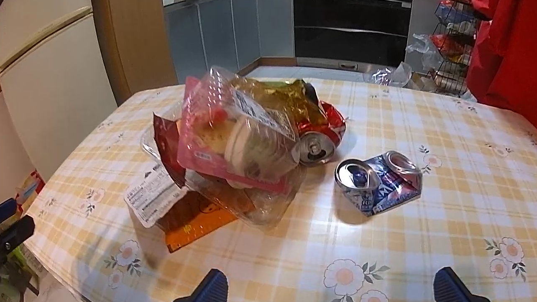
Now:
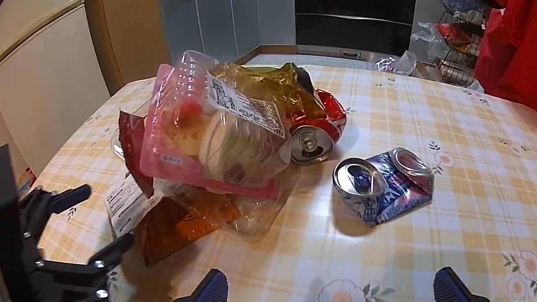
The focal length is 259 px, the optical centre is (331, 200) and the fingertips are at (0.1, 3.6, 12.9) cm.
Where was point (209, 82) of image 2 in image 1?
[234, 93]
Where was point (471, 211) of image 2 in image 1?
[456, 204]
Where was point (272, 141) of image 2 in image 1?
[286, 143]
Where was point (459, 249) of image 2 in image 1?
[445, 235]
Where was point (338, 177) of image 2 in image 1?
[339, 175]
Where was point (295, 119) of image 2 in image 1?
[301, 127]
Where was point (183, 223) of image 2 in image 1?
[203, 215]
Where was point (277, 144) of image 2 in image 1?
[290, 146]
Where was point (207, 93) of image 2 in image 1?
[234, 101]
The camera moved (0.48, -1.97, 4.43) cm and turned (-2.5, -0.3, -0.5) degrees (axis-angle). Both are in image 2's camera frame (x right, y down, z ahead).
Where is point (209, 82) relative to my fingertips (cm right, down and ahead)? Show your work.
Same point in image 1: (234, 93)
Lens distortion: too large to triangulate
Depth ≈ 18.1 cm
Right of the camera ≈ -10.1 cm
Down from the camera ≈ -9.8 cm
Offset = (right, down, depth) − fingertips = (-10.1, -9.8, 18.1) − (0.1, 3.6, 12.9) = (-10.2, -13.4, 5.2) cm
Between the fingers? no
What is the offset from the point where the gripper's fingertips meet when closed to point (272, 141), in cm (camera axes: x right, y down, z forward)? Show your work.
Same point in image 1: (286, 143)
Lens distortion: too large to triangulate
Depth ≈ 21.4 cm
Right of the camera ≈ -5.1 cm
Down from the camera ≈ -5.0 cm
Offset = (right, down, depth) − fingertips = (-5.1, -5.0, 21.4) − (0.1, 3.6, 12.9) = (-5.2, -8.6, 8.5) cm
Between the fingers? no
